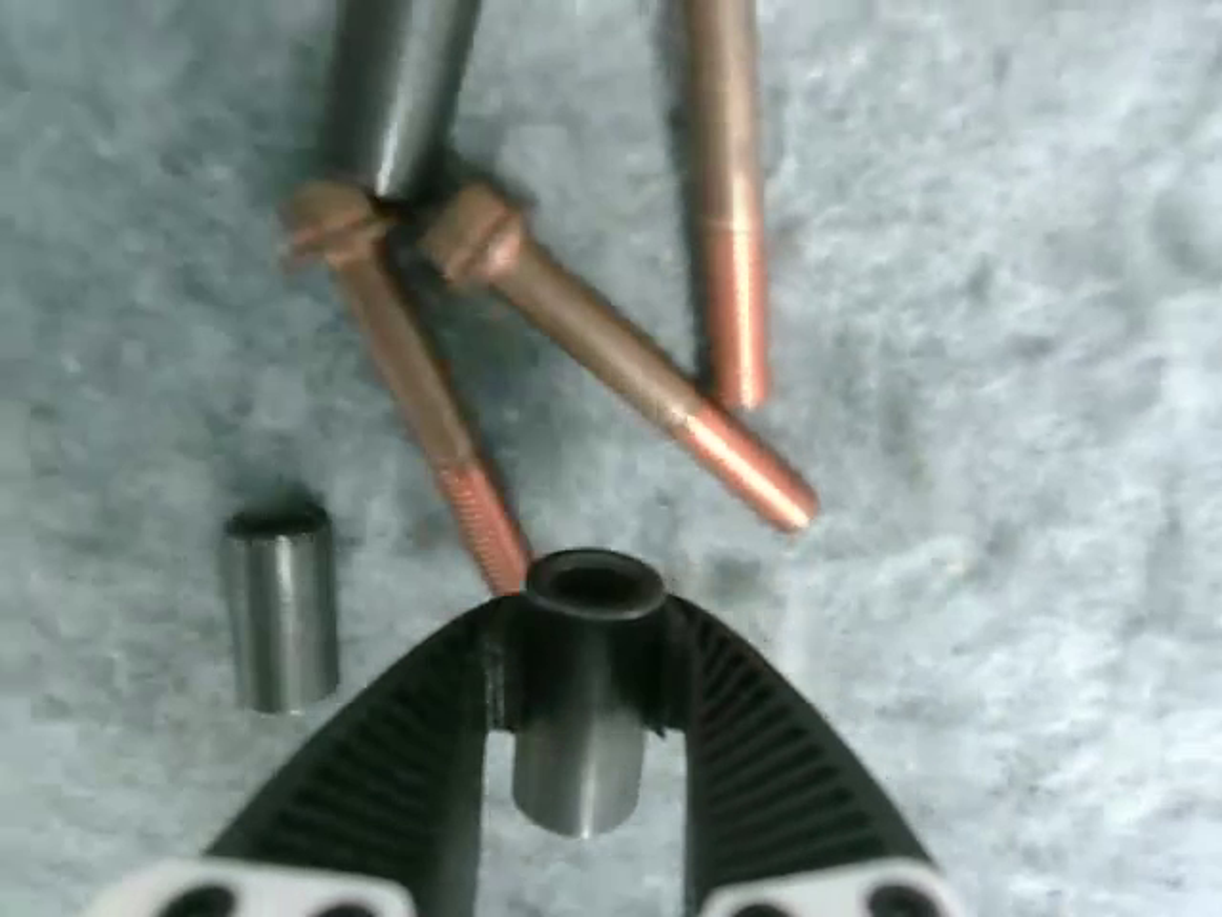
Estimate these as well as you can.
> What's the end-to-end length of the dark cylinder near x=592, y=616?
[A] 0.025 meters
[B] 0.039 meters
[B] 0.039 meters
> In the real world, how wide is the dark cylinder near x=592, y=616?
0.017 meters
> Say the depth of the copper bolt near x=478, y=239.
[A] 0.030 meters
[B] 0.015 meters
[C] 0.123 meters
[D] 0.061 meters
[C] 0.123 meters
